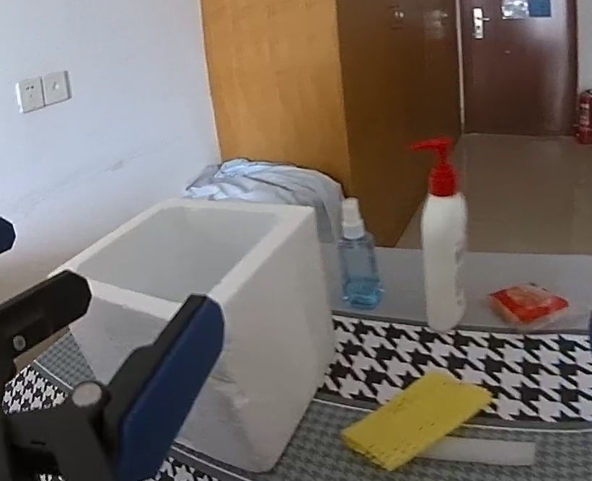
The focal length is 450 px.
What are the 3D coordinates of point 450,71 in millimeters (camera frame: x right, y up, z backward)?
(1148, 1288, -3034)

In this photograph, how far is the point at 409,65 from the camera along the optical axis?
2.05 meters

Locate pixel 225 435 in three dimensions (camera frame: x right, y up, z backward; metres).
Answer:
(-0.059, -0.145, -0.306)

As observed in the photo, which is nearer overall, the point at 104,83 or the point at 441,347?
the point at 441,347

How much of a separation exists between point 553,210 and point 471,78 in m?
1.75

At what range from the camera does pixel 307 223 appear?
1.199 feet

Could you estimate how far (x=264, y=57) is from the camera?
59.17 inches

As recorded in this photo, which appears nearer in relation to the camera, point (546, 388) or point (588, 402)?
point (588, 402)

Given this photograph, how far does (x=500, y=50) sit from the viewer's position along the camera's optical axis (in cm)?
312.0

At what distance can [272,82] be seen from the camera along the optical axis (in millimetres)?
1534

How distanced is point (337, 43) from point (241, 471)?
133.0cm

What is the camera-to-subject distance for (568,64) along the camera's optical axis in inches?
113.52

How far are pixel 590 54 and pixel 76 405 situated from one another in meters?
3.88

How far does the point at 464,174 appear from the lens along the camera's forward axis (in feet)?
9.11

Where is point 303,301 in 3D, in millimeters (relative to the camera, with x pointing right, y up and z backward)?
(6, -51, -367)

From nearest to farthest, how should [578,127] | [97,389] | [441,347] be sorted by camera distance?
[97,389] → [441,347] → [578,127]

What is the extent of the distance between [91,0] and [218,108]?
0.71m

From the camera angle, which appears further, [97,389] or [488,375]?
[488,375]

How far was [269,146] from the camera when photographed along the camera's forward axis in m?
1.67

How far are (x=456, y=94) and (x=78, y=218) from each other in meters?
3.06

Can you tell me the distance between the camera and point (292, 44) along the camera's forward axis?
1.43m

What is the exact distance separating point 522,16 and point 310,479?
371.6 cm

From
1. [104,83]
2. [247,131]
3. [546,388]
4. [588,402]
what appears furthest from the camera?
[247,131]
